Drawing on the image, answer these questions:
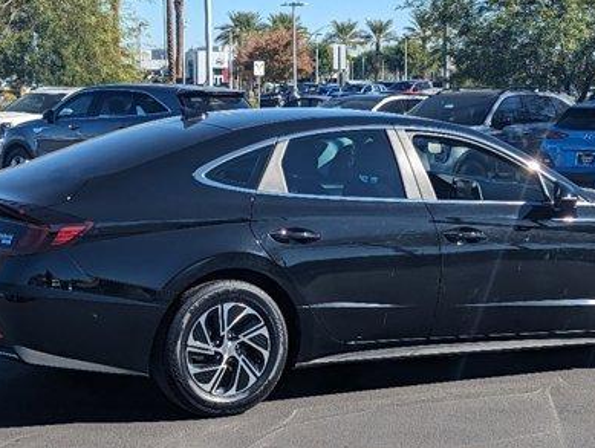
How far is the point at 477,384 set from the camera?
675 cm

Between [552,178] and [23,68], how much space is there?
93.3 feet

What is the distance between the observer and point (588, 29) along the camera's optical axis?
2407 centimetres

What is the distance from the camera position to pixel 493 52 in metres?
25.5

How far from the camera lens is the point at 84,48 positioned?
110ft

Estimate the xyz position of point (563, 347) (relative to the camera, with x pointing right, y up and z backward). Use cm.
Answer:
(177, -82, -757)

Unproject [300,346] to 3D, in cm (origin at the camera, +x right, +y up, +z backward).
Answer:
(2, -66, -615)

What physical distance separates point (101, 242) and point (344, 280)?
1341 mm

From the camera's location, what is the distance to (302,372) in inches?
277

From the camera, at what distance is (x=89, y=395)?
6450mm

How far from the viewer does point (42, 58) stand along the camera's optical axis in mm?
33326

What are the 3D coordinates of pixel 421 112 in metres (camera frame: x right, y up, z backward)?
(2.08, 1.88, -19.24)

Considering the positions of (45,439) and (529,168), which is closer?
(45,439)

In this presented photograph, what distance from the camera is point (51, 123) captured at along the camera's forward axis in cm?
1914

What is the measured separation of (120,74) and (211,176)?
102ft

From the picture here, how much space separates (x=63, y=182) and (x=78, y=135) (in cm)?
1242

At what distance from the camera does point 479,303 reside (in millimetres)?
6556

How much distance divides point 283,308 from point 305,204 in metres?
0.57

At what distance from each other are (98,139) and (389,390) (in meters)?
2.24
